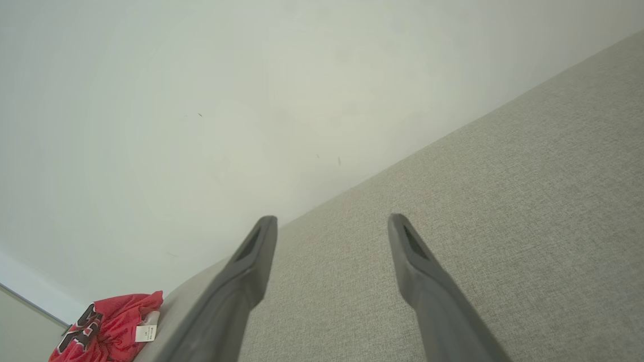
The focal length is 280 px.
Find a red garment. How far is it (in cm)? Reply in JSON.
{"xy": [96, 350], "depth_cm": 42.4}
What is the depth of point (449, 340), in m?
0.063
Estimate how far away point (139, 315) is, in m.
0.473
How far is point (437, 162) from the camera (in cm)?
35.5
